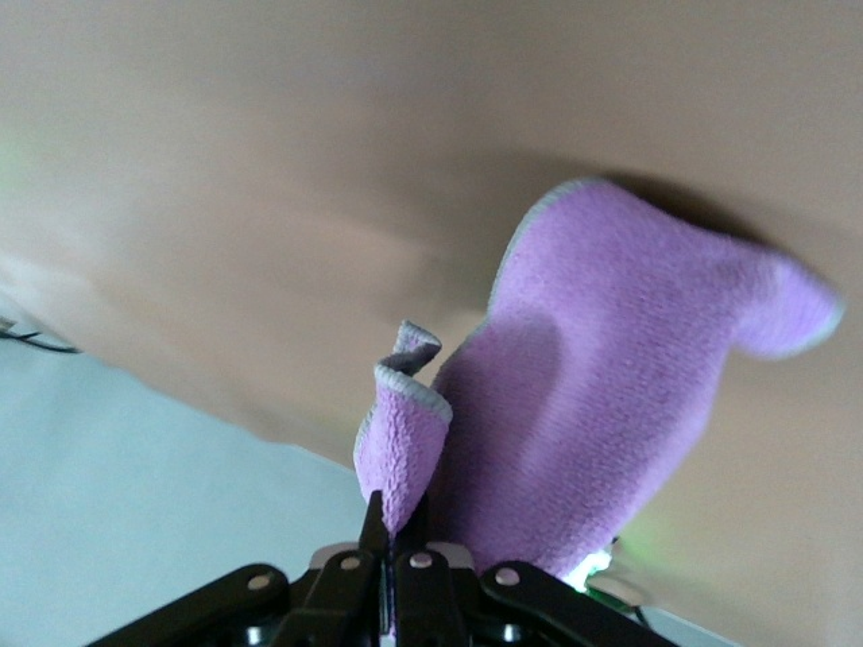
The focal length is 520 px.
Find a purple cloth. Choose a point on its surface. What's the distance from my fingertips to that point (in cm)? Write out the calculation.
Where the fingertips would meet: at (400, 515), depth ≈ 16.4 cm
Purple cloth: at (576, 396), depth ≈ 15.5 cm
Ahead = object depth - fingertip depth = 15.5 - 16.4 = -0.9 cm
Right of the fingertips ≈ 5.3 cm
Down from the fingertips ≈ -3.9 cm
Distance = sqrt(ahead^2 + right^2 + down^2) = sqrt((-0.9)^2 + 5.3^2 + (-3.9)^2) = 6.6 cm
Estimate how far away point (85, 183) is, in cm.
35.2
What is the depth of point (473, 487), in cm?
15.7
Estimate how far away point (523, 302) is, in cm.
17.3
